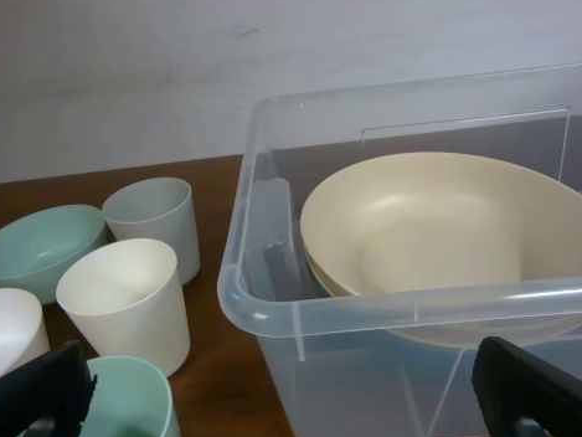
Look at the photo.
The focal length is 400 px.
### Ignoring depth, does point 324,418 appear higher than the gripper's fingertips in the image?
No.

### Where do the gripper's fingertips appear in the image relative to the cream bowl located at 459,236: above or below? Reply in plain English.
In the image, the gripper's fingertips are below the cream bowl located at 459,236.

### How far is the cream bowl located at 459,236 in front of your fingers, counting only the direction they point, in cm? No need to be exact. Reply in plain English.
Looking down the gripper's axis, the fingertips are behind the cream bowl located at 459,236 by 23 cm.

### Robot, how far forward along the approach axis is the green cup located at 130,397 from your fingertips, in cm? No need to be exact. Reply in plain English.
To be level with the green cup located at 130,397, the gripper must still advance 9 cm.

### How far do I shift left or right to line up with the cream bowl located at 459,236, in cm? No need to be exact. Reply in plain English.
The side-to-side move that centers the gripper on the cream bowl located at 459,236 is 15 cm right.

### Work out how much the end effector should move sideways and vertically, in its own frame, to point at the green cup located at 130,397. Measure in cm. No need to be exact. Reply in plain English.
Aligning the claw with the green cup located at 130,397 in gripper coordinates takes 9 cm left and 13 cm down.

